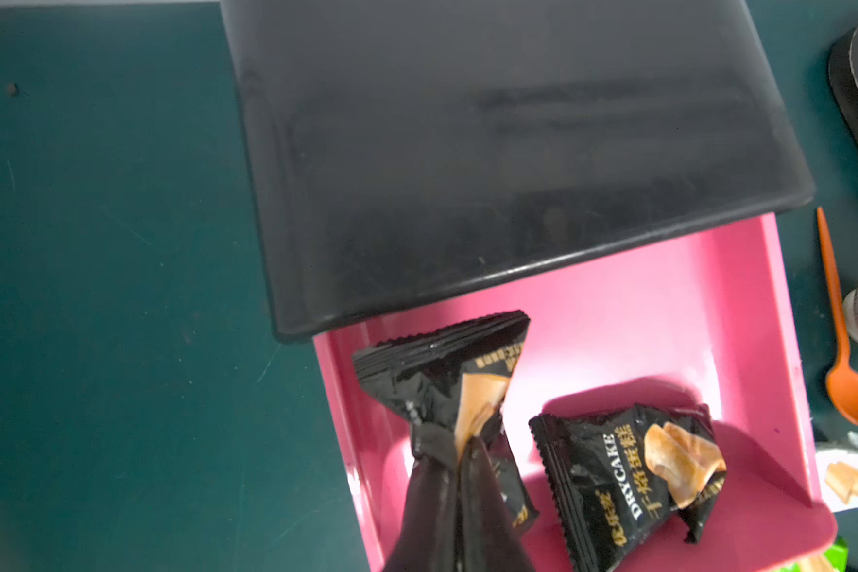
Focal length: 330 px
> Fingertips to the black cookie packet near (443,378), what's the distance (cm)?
2.6
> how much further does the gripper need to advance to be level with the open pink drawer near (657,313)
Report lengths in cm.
8.3
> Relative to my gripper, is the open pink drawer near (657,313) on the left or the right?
right
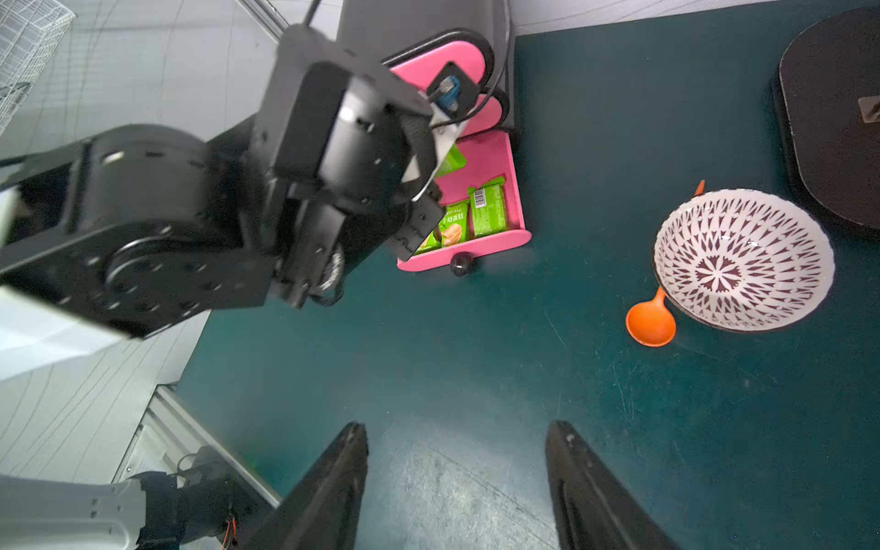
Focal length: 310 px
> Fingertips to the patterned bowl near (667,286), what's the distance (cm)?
27.8
